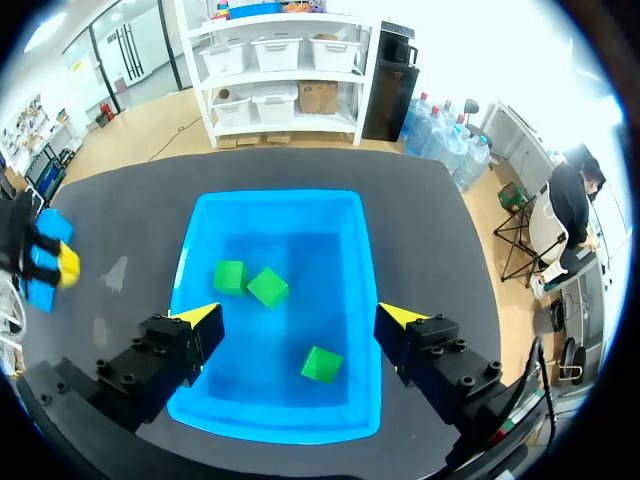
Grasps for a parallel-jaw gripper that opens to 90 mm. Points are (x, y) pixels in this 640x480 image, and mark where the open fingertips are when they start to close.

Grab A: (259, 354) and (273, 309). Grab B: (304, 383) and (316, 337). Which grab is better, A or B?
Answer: B

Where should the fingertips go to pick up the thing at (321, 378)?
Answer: [[315, 394], [329, 331]]

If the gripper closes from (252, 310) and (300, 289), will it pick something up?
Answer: Yes

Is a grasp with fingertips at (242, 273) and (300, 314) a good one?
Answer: No

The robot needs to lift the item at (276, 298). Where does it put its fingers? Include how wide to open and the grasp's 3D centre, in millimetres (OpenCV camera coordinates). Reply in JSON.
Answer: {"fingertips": [[253, 325], [286, 259]], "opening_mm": 82, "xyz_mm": [-39, 63, 216]}

